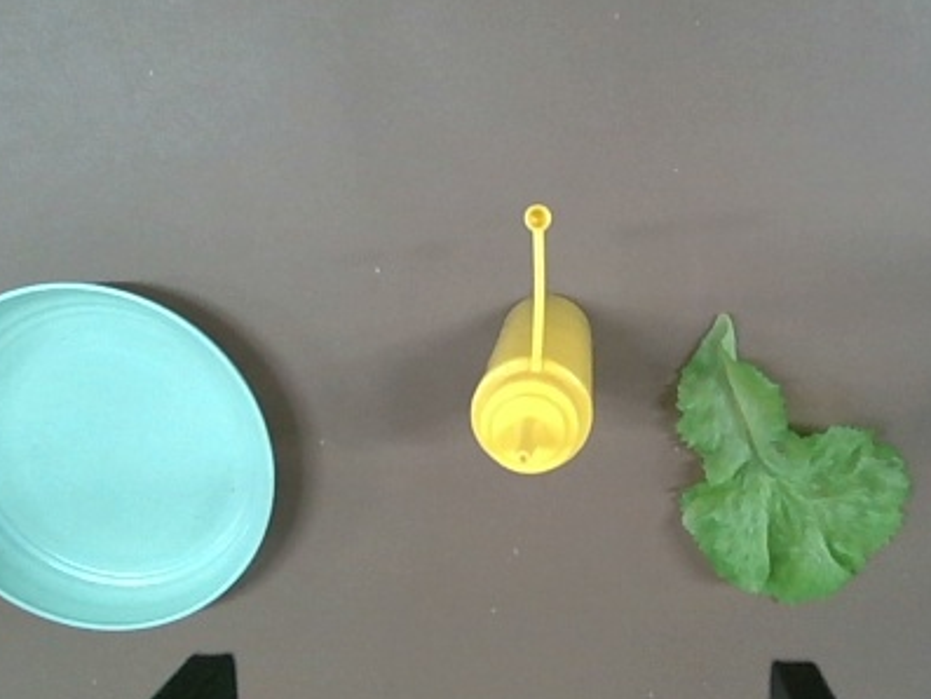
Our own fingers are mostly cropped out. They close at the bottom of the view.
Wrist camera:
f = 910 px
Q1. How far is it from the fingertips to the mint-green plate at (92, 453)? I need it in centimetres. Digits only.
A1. 42.5

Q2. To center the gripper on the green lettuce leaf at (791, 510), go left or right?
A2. right

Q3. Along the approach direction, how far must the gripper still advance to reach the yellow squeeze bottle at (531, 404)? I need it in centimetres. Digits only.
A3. 17.9

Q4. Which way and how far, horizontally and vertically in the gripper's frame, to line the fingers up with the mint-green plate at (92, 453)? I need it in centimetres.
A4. 25.2 left, 3.7 down

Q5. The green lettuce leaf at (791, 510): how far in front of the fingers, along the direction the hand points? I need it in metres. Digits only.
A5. 0.328

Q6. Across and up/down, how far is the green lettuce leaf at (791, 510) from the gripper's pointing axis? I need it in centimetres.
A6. 13.5 right, 6.6 down

